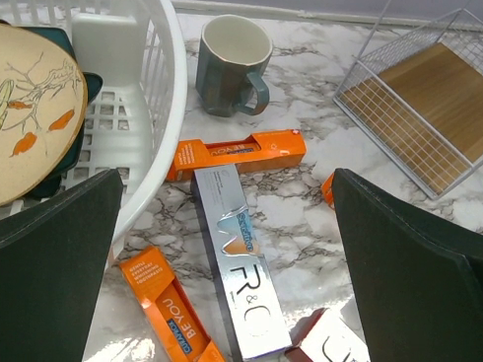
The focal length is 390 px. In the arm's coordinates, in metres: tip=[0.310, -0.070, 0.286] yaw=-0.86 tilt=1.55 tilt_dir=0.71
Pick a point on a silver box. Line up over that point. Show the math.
Silver box: at (247, 295)
Spot straight below the gripper: (175, 321)
Error right in the image ~ 0.062 m
Error up in the image ~ 0.022 m
Image right, in the arm's axes = (cos(yaw), sin(yaw)) = (cos(-0.86), sin(-0.86)) = (0.652, -0.758)
Image up, in the arm's axes = (-sin(yaw), cos(yaw)) = (0.758, 0.652)
Move = error right * image right + error up * image up = 0.062 * (0.652, -0.758) + 0.022 * (0.758, 0.652) = (0.057, -0.033) m
Target = tip + move = (0.310, -0.070) + (0.057, -0.033) = (0.367, -0.103) m
Distance to move = sqrt(0.057**2 + (-0.033)**2) = 0.066 m
Lined up already (within 0.02 m)? 0.066 >= 0.02, so no
